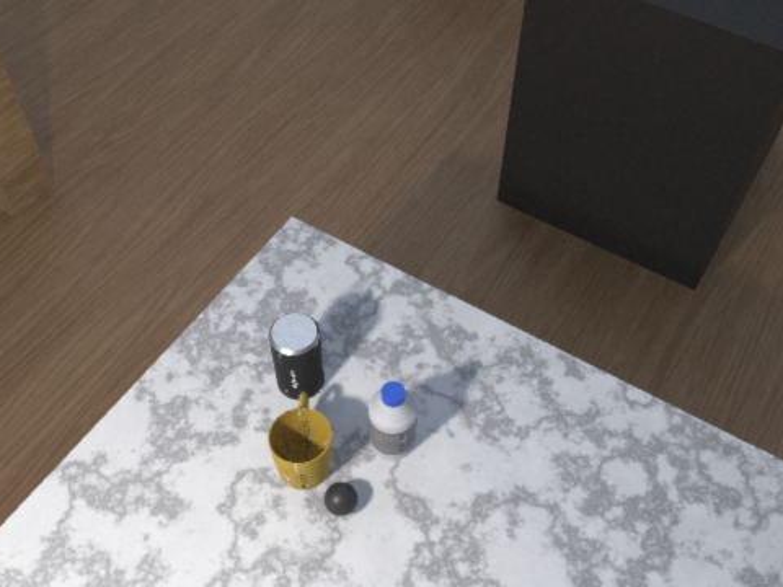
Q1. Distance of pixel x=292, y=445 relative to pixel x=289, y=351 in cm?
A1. 13.8

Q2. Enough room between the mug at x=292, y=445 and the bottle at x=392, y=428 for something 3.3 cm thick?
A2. Yes.

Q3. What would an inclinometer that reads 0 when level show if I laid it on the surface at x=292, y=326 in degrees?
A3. 0

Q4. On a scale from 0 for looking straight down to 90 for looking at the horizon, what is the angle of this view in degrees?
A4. 37

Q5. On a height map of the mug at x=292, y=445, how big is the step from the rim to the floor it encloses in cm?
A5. 8.1

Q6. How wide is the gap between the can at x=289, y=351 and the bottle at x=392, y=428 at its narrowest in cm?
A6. 9.2

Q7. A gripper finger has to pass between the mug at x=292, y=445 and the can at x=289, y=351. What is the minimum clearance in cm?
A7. 1.8

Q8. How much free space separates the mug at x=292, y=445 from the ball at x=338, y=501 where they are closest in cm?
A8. 1.8

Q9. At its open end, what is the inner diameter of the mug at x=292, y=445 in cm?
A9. 7.5

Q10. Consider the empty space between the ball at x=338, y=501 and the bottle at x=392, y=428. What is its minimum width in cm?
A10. 6.2

